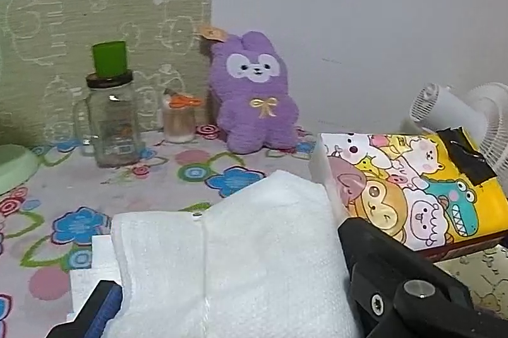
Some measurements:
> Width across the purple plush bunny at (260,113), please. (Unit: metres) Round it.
Approximately 0.12 metres
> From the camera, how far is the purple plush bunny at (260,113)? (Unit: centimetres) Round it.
Approximately 60 centimetres
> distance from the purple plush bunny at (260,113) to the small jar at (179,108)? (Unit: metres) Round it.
Approximately 0.13 metres
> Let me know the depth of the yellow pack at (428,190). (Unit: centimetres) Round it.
Approximately 13 centimetres
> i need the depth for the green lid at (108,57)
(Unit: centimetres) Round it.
Approximately 51 centimetres
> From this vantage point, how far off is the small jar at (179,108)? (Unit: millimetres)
Approximately 593 millimetres
